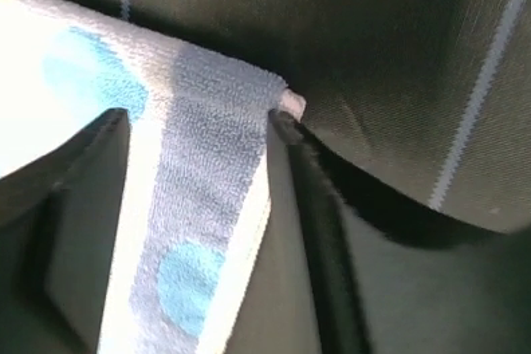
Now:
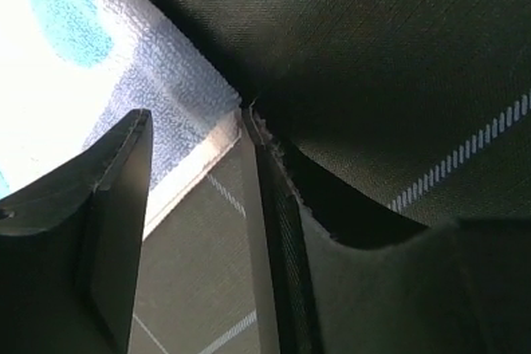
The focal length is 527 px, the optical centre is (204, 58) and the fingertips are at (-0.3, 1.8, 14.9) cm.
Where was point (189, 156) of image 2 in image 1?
[260, 164]
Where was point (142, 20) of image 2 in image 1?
[168, 50]
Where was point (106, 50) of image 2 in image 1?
[142, 102]
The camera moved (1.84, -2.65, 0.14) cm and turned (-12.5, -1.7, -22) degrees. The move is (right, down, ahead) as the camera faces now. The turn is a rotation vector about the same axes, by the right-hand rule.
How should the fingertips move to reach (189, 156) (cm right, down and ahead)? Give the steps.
In image 1: (260, 164)
Lens distortion: small
Corrected for the turn = (260, 164) rotated by (12.5, 1.7, 22) degrees = (253, 66)
Parallax in y = 66 - 156 = -90 px
Pixels from centre = 66 - 58 = 8 px
Depth = (focal length * move down - pixels from centre * move ahead) / parallax = (527 * (-2.65) - 8 * 0.14) / (-90) = (-1396.55 - 1.12) / (-90) = -1397.67 / (-90) = 15.5 cm
Right of the camera = (x - centre x) * depth / focal length = (189 - 204) * 15.5 / 527 = -0.4 cm
Down from the camera = (y - centre y) * depth / focal length = (156 - 58) * 15.5 / 527 = 2.9 cm
Offset = (right, down, depth) - fingertips = (-0.4, 2.9, 15.5) - (-0.3, 1.8, 14.9) = (-0.1, 1.1, 0.6) cm
Is that point where the fingertips would close? maybe
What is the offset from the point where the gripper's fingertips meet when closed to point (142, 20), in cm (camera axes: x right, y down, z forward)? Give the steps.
In image 1: (168, 50)
Lens distortion: small
Corrected for the turn = (168, 50) rotated by (12.5, 1.7, 22) degrees = (211, -75)
Parallax in y = -75 - 20 = -95 px
Pixels from centre = -75 - 58 = -133 px
Depth = (focal length * move down - pixels from centre * move ahead) / parallax = (527 * (-2.65) - (-133) * 0.14) / (-95) = (-1396.55 - (-18.62)) / (-95) = -1377.93 / (-95) = 14.5 cm
Right of the camera = (x - centre x) * depth / focal length = (142 - 204) * 14.5 / 527 = -1.7 cm
Down from the camera = (y - centre y) * depth / focal length = (20 - 58) * 14.5 / 527 = -1.0 cm
Offset = (right, down, depth) - fingertips = (-1.7, -1.0, 14.5) - (-0.3, 1.8, 14.9) = (-1.4, -2.8, -0.4) cm
Is that point where the fingertips would close? no
